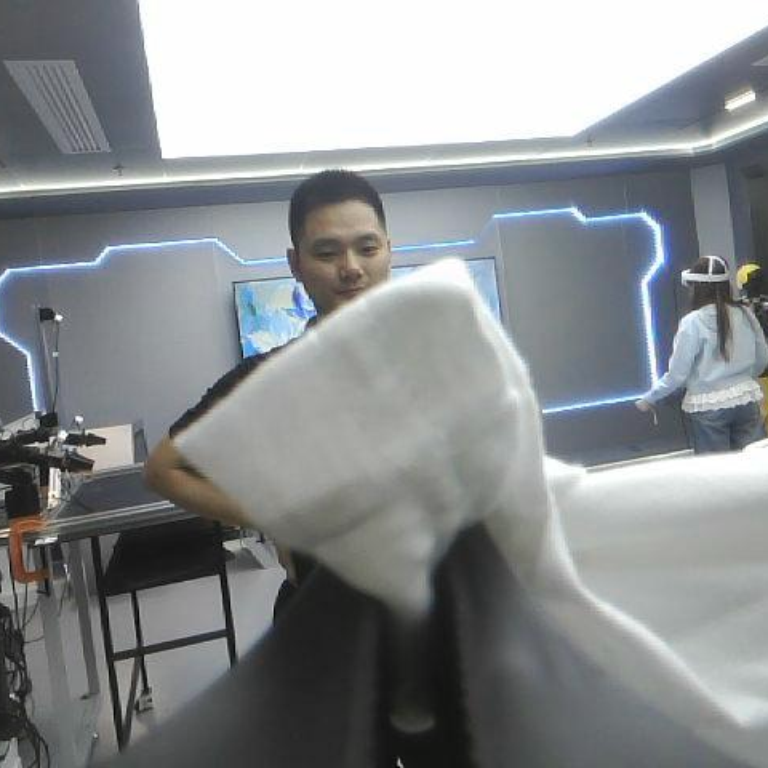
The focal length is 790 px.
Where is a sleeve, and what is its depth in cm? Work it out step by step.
Pixel: (685, 343)
Opposite edges: (659, 399), (695, 328)
Span in the image = √((695 − 659)² + (399 − 328)²) = 80 px
True span ≈ 37.3 cm
Distance from the camera = focal length × true span / span in the image = 790 × 37.3 / 80 = 368.3 cm
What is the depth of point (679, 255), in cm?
608.3
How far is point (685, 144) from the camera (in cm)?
585.4
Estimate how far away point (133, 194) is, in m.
5.569
